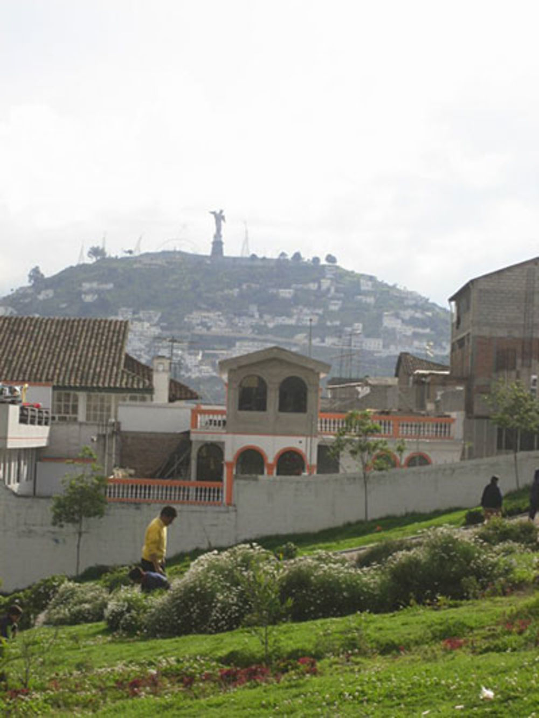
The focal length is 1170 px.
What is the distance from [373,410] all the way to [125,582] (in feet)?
102

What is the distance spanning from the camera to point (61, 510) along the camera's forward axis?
37781mm

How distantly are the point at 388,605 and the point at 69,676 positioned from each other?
607 cm

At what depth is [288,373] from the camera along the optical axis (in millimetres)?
45688

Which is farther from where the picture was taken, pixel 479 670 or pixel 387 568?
pixel 387 568

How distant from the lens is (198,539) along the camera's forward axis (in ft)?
125

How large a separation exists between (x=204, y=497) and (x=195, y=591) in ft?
61.7

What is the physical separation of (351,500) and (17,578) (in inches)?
446

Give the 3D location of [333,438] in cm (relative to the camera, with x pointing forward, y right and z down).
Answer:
(4522, 249, 306)

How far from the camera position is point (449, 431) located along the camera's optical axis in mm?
45844

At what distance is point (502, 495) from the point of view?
37312 mm

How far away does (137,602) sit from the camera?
2273cm

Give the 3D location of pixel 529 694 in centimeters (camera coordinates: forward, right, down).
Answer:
(1238, 275, 354)

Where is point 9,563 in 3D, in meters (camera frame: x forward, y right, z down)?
(38.69, -8.60, 6.77)

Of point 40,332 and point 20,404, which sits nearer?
point 20,404

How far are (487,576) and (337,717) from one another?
28.4 ft

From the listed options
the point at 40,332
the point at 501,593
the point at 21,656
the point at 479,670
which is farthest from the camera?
the point at 40,332

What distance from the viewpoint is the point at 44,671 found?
698 inches

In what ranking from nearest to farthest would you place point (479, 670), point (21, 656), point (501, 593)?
1. point (479, 670)
2. point (21, 656)
3. point (501, 593)

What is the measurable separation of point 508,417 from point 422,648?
24.1m

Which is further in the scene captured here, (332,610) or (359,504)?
(359,504)

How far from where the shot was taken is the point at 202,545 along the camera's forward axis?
38.1 meters

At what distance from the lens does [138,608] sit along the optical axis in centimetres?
2250
